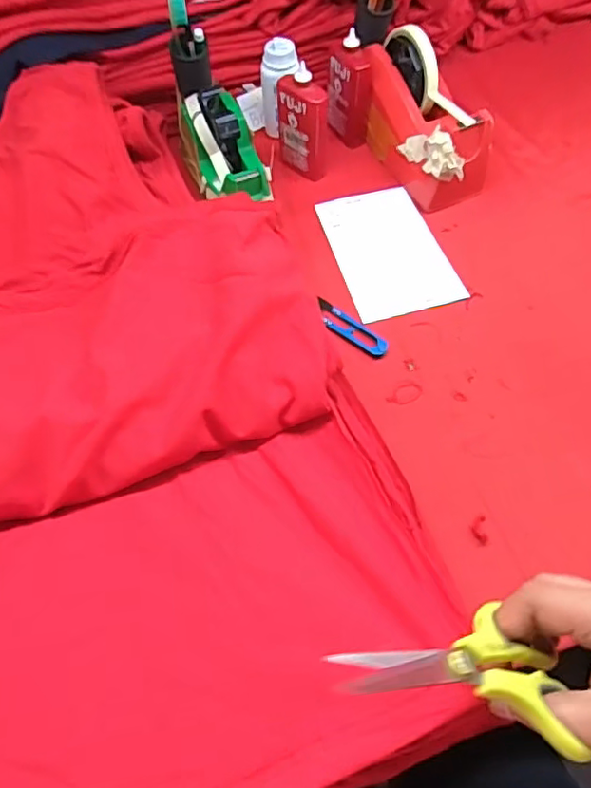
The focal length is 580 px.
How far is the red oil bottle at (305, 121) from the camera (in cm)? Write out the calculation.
Endpoints: (303, 61), (303, 176)
Physical size ≈ 12.1 cm
Size in pixels = 176 - 61 = 115 px
Depth = focal length · physical size / size in pixels = 580 · 12.1 / 115 = 61.0 cm
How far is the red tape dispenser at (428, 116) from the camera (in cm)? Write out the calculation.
Endpoints: (368, 49), (481, 190)
Physical size ≈ 19.3 cm
Size in pixels = √((481 - 368)² + (190 - 49)²) = 181 px
Depth = focal length · physical size / size in pixels = 580 · 19.3 / 181 = 61.8 cm
